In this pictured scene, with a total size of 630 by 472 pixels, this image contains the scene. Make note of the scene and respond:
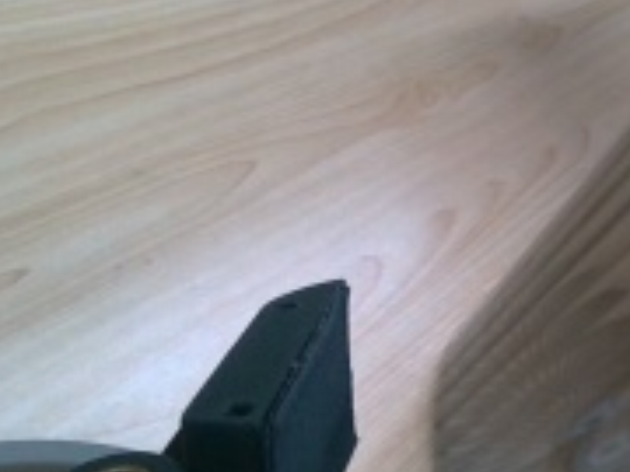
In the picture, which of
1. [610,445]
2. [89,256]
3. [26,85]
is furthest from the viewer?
[26,85]

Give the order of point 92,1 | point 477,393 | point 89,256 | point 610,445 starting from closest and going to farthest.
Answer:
point 610,445 < point 477,393 < point 89,256 < point 92,1

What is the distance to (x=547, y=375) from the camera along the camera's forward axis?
0.714ft

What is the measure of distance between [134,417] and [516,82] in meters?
0.269

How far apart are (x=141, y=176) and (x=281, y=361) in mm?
242

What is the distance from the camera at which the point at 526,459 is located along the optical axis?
22.8cm

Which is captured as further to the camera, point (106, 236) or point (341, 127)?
point (341, 127)

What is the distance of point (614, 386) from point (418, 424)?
114mm

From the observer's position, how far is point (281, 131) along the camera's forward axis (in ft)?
1.136

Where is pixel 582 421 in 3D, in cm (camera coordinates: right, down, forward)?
(7.6, 5.3, 20.3)

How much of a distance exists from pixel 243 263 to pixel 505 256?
12.2cm

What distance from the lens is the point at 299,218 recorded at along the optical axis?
32.5cm

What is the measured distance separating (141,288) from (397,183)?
123 mm

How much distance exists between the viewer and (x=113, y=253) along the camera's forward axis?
0.967ft

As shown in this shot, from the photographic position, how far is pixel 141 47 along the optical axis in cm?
34.8

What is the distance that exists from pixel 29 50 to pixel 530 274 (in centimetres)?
21.7

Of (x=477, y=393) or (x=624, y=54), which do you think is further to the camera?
(x=624, y=54)

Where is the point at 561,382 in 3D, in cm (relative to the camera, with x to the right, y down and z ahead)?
(7.1, 4.3, 21.0)

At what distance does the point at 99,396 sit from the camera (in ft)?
0.871

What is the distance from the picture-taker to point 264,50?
1.208 ft

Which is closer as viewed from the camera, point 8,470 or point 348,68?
point 8,470

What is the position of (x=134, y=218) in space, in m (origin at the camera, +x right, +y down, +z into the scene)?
(-0.065, -0.006, 0.304)

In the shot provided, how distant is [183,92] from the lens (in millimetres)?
342
